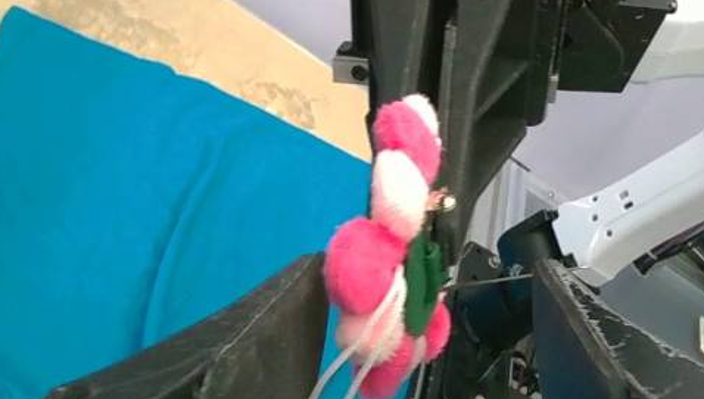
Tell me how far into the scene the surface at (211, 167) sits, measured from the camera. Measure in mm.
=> 577 millimeters
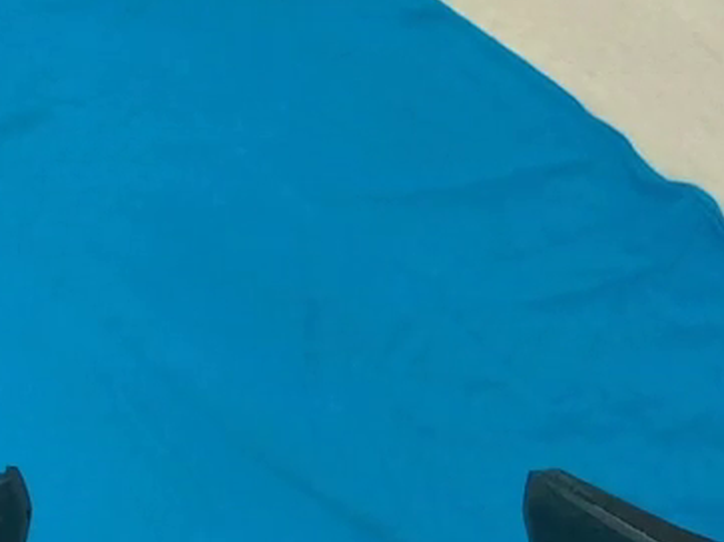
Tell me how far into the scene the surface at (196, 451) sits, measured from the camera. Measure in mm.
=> 326 millimeters
